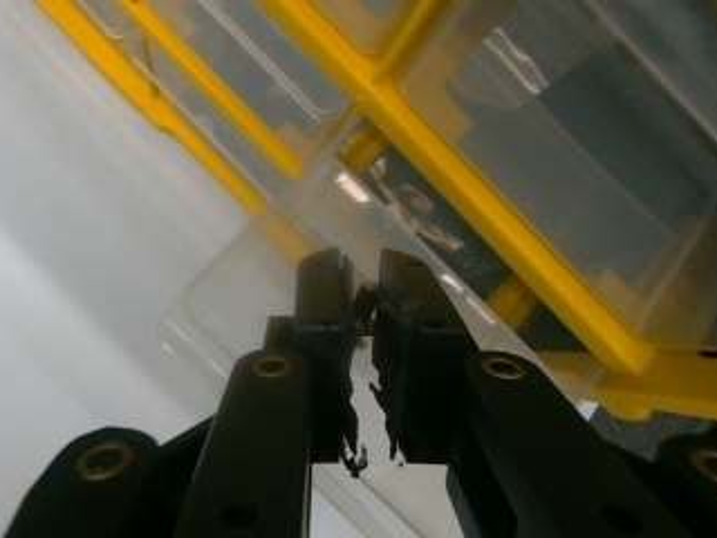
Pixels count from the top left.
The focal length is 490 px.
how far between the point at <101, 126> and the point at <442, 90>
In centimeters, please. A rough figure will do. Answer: roughly 28 cm
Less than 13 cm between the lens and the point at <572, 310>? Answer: no
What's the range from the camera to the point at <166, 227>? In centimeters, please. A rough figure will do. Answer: roughly 33 cm
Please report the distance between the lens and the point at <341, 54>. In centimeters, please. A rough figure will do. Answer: roughly 14 cm
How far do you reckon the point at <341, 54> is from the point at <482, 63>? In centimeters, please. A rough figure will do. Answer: roughly 4 cm
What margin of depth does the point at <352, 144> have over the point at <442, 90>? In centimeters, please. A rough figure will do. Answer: roughly 3 cm
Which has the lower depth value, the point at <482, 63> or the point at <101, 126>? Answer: the point at <482, 63>
